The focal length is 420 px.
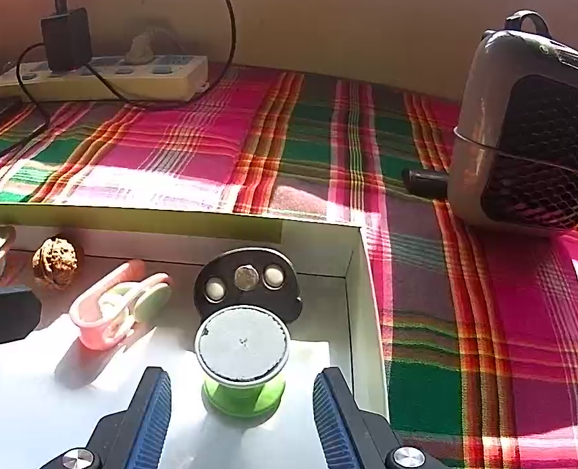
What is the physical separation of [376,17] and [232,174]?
0.278 m

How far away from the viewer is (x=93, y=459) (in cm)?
6.8

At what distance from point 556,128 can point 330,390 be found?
21.2 cm

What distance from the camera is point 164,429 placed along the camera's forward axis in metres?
0.098

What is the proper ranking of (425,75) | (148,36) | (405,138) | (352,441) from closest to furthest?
(352,441) → (405,138) → (148,36) → (425,75)

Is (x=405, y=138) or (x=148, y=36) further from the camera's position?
(x=148, y=36)

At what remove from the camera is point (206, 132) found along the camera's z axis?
0.324m

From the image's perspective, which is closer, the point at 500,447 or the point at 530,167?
the point at 500,447

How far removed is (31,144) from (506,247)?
382 millimetres

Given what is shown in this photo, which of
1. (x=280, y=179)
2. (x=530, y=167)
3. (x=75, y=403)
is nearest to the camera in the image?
(x=75, y=403)

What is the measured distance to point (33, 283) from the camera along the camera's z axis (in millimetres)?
188

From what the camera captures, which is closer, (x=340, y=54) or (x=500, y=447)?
(x=500, y=447)

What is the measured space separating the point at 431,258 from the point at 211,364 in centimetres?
15.7

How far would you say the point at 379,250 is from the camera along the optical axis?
0.780 feet

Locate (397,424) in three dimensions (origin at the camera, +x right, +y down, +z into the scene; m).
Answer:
(0.047, 0.078, 0.157)

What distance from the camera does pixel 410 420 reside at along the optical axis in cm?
15.9

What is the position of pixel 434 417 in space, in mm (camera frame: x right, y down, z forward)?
(66, 77, 161)

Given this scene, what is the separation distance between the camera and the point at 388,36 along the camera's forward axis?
16.75 inches

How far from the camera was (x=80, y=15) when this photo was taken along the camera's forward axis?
366mm

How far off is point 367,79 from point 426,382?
15.14 inches

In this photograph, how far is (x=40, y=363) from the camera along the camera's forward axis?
0.156 m

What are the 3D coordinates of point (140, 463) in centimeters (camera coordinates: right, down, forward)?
(-3.1, 4.8, 7.4)
